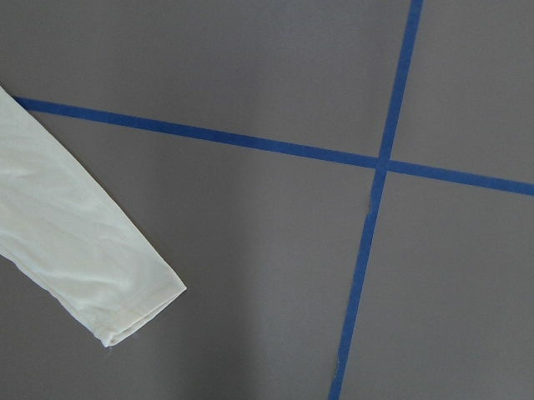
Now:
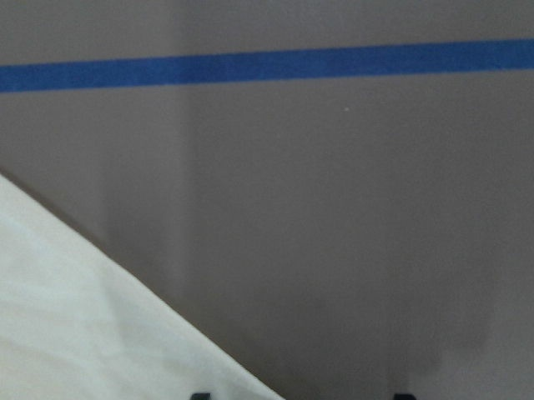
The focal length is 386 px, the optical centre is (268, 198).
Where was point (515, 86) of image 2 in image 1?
[284, 159]
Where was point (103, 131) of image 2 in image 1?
[117, 142]
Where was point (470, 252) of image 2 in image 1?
[258, 221]
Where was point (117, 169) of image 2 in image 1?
[120, 160]
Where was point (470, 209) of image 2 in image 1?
[261, 204]
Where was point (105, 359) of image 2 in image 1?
[98, 241]
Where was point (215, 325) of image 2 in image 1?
[150, 234]
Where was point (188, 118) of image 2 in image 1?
[155, 145]
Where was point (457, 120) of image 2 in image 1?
[261, 168]
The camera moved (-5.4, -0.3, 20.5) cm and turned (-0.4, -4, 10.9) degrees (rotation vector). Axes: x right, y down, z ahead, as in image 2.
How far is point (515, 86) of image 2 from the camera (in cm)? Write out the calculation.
In image 1: (284, 159)
Lens distortion: small
Corrected for the turn = (284, 159) rotated by (0.4, 4, -10.9) degrees = (303, 151)
Shift in x = 303 - 515 = -212 px
Pixels from centre = 303 - 268 = 35 px
Depth = (focal length * move right - pixels from centre * move ahead) / shift = (386 * (-5.4) - 35 * 20.5) / (-212) = (-2084.4 - 717.5) / (-212) = -2801.9 / (-212) = 13.2 cm
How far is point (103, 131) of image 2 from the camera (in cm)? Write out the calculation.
In image 1: (117, 142)
Lens distortion: small
Corrected for the turn = (117, 142) rotated by (0.4, 4, -10.9) degrees = (139, 167)
Shift in x = 139 - 103 = 36 px
Pixels from centre = 139 - 268 = -129 px
Depth = (focal length * move right - pixels from centre * move ahead) / shift = (386 * (-5.4) - (-129) * 20.5) / 36 = (-2084.4 - (-2644.5)) / 36 = 560.1 / 36 = 15.6 cm
